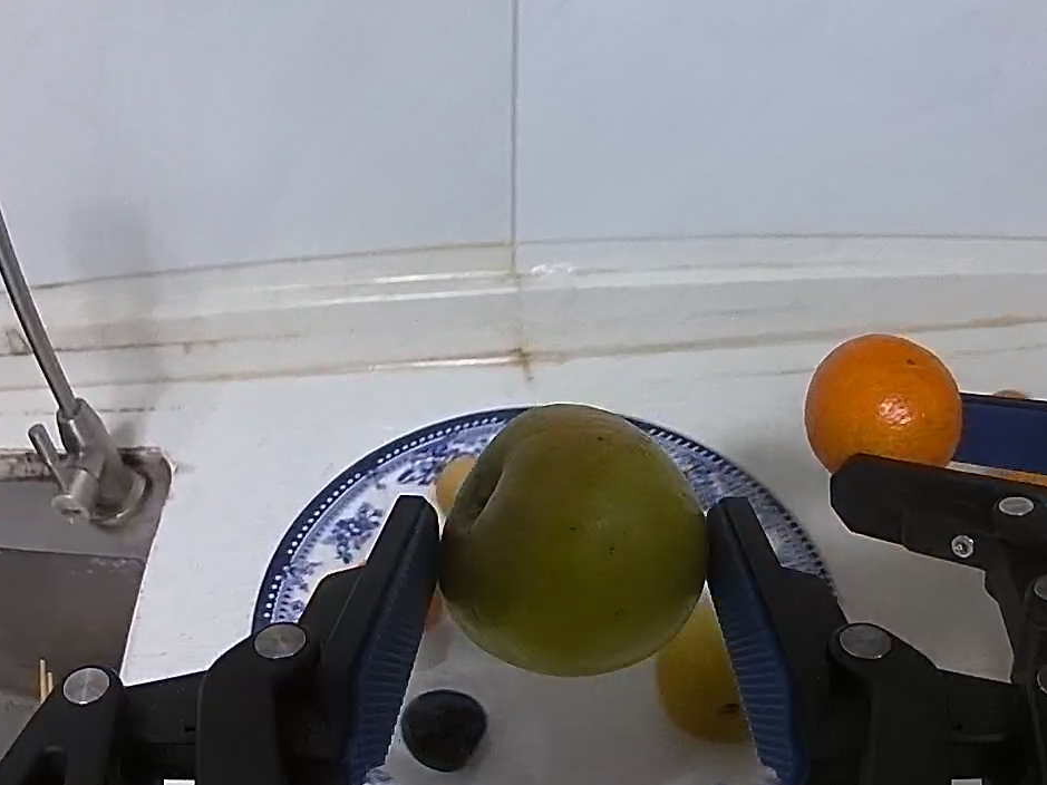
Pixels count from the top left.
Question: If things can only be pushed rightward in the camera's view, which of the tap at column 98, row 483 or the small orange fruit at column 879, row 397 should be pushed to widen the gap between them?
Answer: the small orange fruit

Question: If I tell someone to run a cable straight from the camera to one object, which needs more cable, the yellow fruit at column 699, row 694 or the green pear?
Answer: the yellow fruit

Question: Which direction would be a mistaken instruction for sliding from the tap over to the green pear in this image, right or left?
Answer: left

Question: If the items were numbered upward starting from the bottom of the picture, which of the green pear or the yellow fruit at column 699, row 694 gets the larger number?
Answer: the green pear

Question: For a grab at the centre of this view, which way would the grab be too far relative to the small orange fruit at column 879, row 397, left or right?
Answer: left

